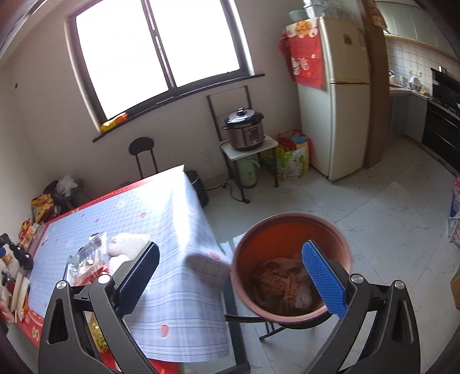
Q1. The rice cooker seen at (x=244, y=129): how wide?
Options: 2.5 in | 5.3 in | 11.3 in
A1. 11.3 in

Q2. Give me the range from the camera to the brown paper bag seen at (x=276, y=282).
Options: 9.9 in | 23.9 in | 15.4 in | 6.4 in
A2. 15.4 in

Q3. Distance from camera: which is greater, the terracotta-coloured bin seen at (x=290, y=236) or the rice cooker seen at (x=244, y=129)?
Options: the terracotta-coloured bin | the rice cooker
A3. the rice cooker

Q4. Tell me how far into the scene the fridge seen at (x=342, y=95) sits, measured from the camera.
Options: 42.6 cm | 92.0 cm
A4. 92.0 cm

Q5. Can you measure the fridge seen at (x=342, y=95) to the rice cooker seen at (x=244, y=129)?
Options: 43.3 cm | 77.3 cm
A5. 77.3 cm

